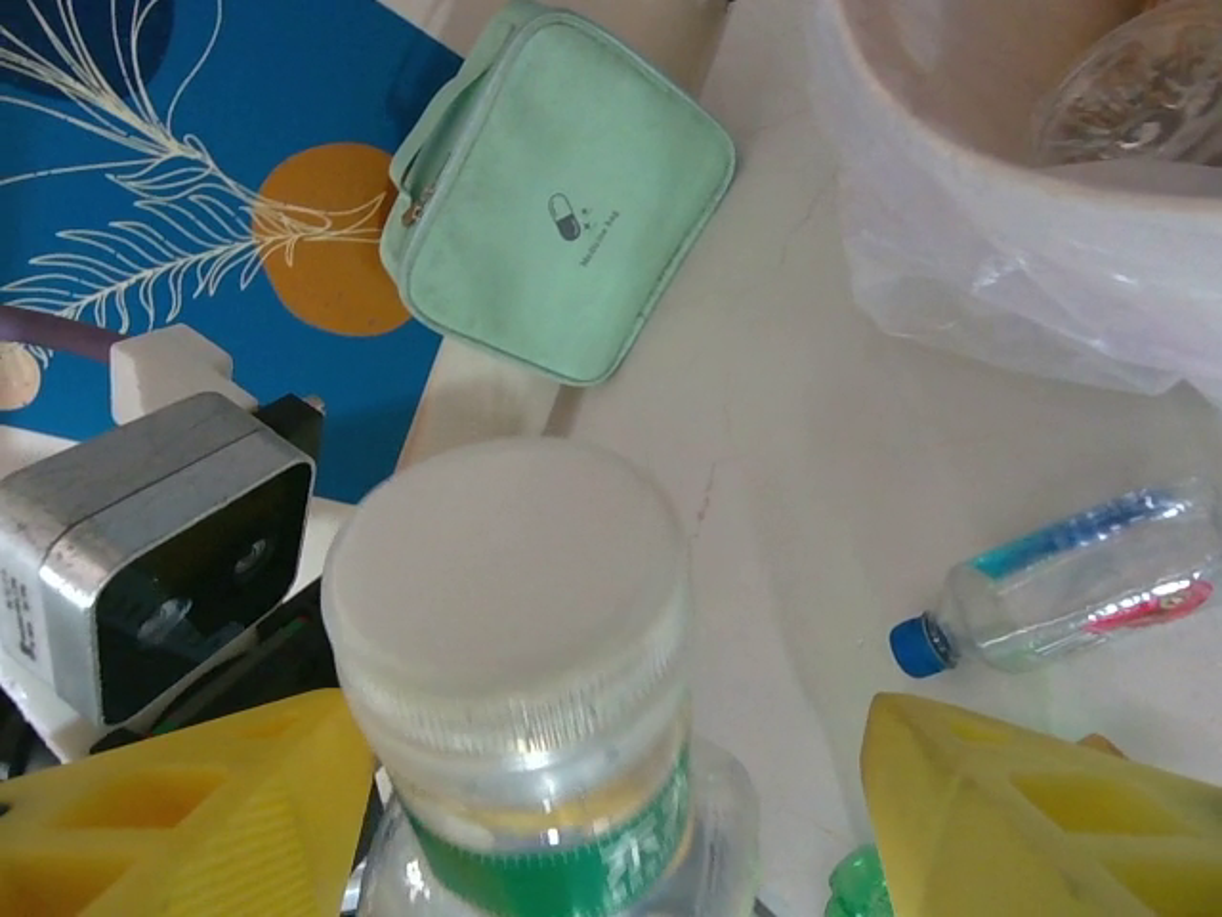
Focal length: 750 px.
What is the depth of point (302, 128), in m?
0.598
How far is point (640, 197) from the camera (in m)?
0.616
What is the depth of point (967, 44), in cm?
23.4
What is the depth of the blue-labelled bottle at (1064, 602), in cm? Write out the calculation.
True size ≈ 5.7 cm
Edges: (1040, 529), (1080, 648)
Size in pixels = sqrt((1080 - 1040)^2 + (648 - 529)^2) = 126 px
Depth = focal length * true size / size in pixels = 750 * 5.7 / 126 = 33.9 cm
